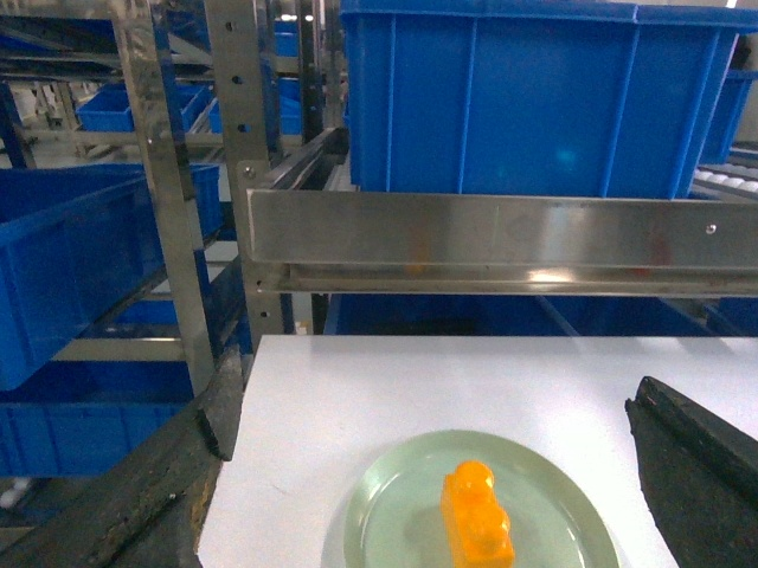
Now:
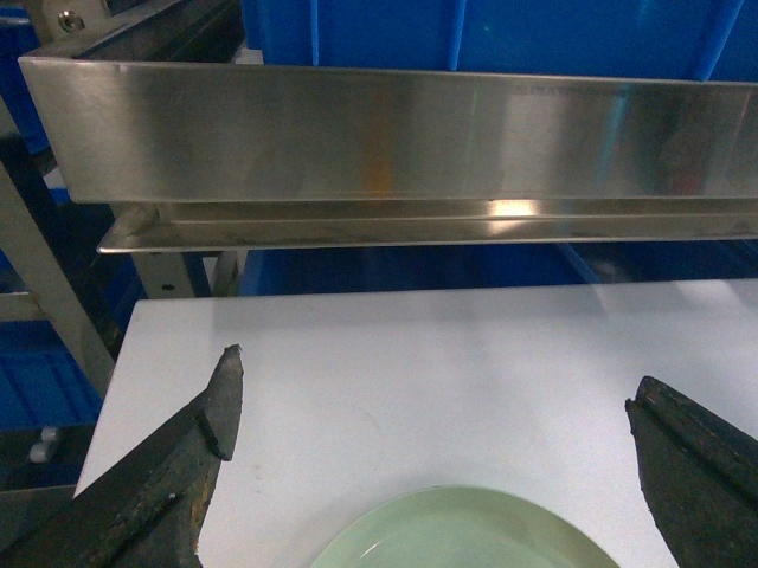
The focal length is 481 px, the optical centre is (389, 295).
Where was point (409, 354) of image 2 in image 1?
[439, 371]
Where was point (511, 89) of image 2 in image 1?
[494, 203]
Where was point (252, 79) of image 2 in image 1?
[353, 199]
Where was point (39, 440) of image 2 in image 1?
hidden
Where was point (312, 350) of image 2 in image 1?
[374, 366]
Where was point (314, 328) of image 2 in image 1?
[376, 354]
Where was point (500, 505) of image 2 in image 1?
[493, 446]
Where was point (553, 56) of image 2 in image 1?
[517, 186]
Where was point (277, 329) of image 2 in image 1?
[352, 354]
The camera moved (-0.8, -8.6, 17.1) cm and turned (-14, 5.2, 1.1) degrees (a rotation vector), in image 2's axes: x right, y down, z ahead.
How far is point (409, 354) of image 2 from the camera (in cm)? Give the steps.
Match in image 1: (439, 371)
Lens distortion: small
Without the rotation = (439, 371) rotated by (14, -5.2, -1.1) degrees = (395, 252)
Parallax in y = 252 − 354 = -102 px
Pixels from centre = 252 − 295 = -43 px
Depth = (focal length × move down − pixels from centre × move ahead) ÷ parallax = (481 × (-8.6) − (-43) × 17.1) ÷ (-102) = (-4136.6 − (-735.3)) ÷ (-102) = -3401.3 ÷ (-102) = 33.3 cm
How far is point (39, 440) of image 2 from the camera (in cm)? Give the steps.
Match in image 1: hidden, so can't triangulate
Estimated depth ≈ 77.9 cm
